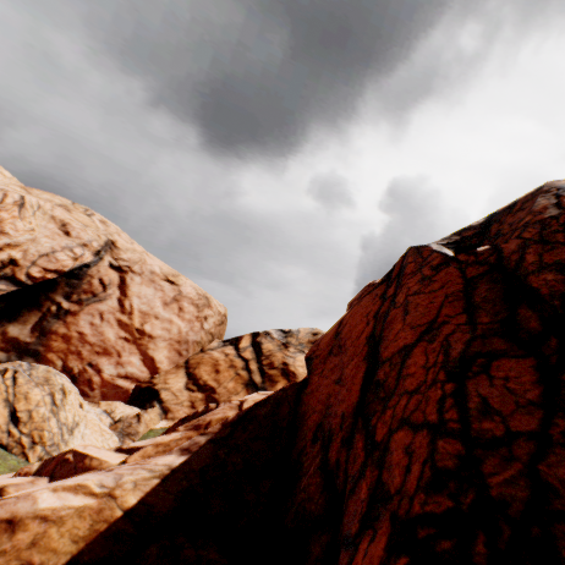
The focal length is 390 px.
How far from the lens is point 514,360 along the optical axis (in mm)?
7247

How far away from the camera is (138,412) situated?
106ft

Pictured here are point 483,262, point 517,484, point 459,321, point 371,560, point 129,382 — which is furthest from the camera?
point 129,382

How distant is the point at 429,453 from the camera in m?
6.38

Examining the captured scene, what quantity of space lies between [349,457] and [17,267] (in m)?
34.1

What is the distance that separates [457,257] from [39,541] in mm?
12270

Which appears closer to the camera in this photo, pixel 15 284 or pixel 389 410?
pixel 389 410

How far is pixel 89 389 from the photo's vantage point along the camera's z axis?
35.4 meters

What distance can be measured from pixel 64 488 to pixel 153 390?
27637 millimetres

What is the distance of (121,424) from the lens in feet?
98.5

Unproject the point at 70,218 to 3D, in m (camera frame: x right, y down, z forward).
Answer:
(-19.94, -5.94, 37.82)

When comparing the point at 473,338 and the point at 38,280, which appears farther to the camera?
the point at 38,280

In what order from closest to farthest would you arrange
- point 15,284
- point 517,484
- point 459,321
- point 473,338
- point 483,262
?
point 517,484, point 473,338, point 459,321, point 483,262, point 15,284

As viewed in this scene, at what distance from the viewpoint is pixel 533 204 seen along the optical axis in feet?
34.3

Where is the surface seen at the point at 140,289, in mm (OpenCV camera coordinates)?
(-14421, 813, 40363)

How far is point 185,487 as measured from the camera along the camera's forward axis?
36.2ft

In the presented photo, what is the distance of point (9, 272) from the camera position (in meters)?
32.7

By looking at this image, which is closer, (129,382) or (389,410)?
(389,410)

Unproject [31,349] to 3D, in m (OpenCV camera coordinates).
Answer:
(-21.70, 5.89, 34.44)

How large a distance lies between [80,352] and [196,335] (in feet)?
37.0

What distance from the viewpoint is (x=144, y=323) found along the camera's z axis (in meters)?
39.5

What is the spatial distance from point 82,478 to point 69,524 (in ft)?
5.13

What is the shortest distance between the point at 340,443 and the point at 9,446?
21.0m
